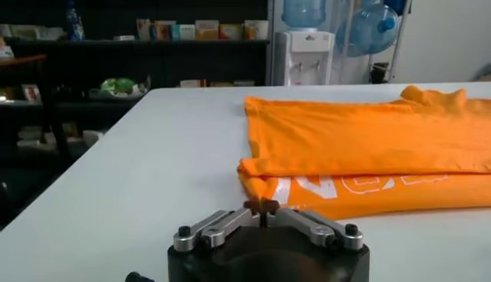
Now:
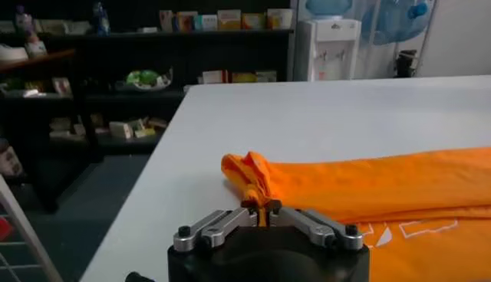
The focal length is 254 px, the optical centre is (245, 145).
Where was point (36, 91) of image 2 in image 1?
[4, 98]
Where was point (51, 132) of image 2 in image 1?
[18, 142]
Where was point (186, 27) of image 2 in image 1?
[164, 35]
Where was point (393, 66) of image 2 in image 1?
[368, 77]
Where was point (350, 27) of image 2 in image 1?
[323, 39]
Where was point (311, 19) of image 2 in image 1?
[286, 31]
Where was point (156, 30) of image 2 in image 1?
[133, 38]
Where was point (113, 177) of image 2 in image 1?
hidden
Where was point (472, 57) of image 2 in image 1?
[440, 71]
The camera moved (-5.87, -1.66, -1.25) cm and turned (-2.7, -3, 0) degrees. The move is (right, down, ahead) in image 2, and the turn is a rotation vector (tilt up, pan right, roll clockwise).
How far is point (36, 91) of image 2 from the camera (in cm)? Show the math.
Match in image 1: (4, 98)
Lens distortion: small
Without the rotation = (4, 98) rotated by (2.7, 3, 0) degrees = (26, 88)
Parallax in x = 26 - 36 = -10 px
Pixels from centre = 26 - 245 = -219 px
Depth = (focal length · move right - pixels from centre · move ahead) / parallax = (254 · (-5.87) - (-219) · (-1.25)) / (-10) = (-1490.98 - 273.75) / (-10) = -1764.73 / (-10) = 176.5 cm
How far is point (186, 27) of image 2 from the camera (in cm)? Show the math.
Match in image 1: (164, 35)
Lens distortion: small
Without the rotation = (164, 35) rotated by (2.7, 3, 0) degrees = (177, 22)
Parallax in x = 177 - 186 = -9 px, too small to triangulate
Estimated depth ≈ 164.9 cm
